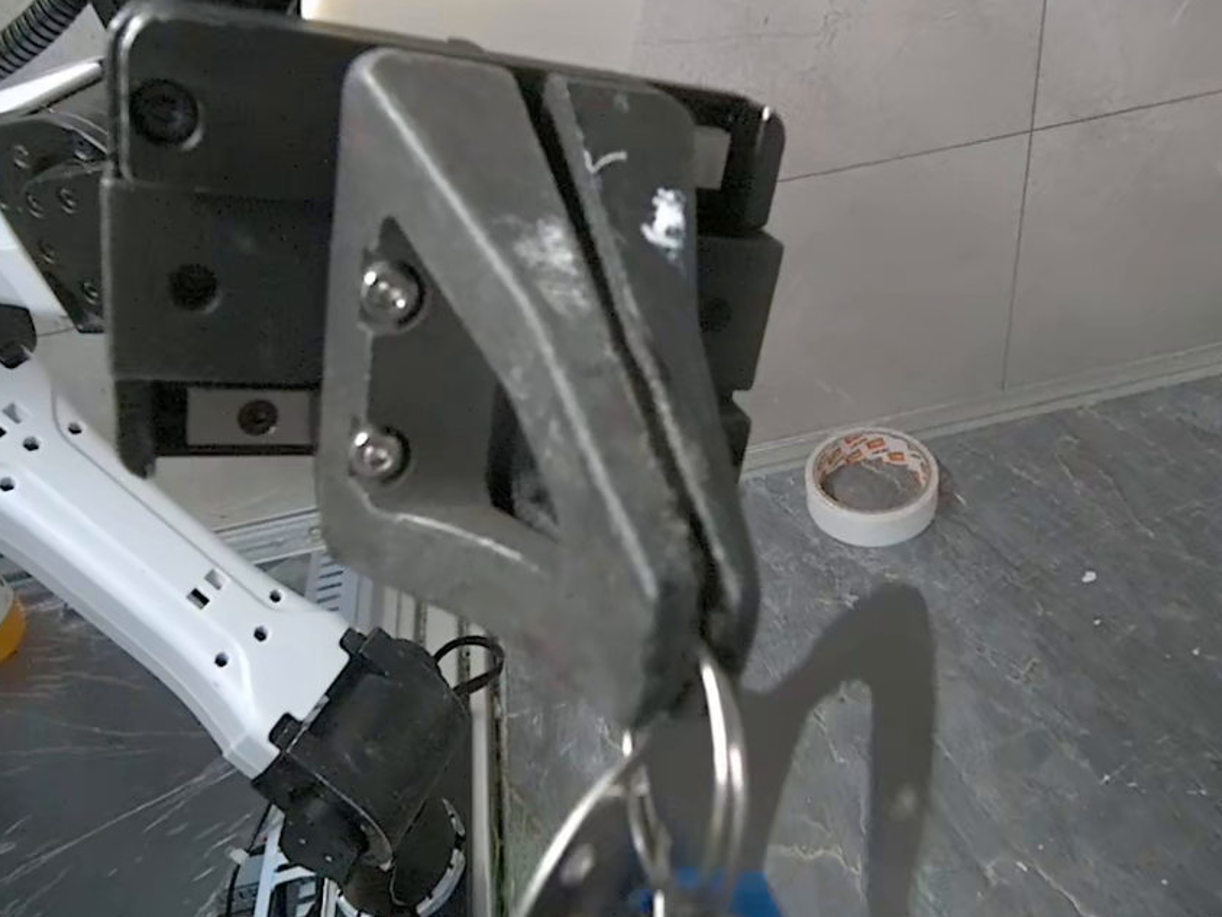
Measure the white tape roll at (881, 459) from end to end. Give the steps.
Physical size: about 9.0 cm
Edges: (807, 488), (937, 488)
Size in the image = 937 - 807 = 130 px
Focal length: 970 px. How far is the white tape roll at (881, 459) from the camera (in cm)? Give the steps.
Depth = focal length * physical size / size in the image = 970 * 9.0 / 130 = 67.2 cm
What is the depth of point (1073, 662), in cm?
57.0
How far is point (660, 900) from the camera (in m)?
0.090
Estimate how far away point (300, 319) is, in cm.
14.0
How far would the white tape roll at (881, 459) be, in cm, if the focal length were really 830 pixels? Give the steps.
Depth = focal length * physical size / size in the image = 830 * 9.0 / 130 = 57.5 cm
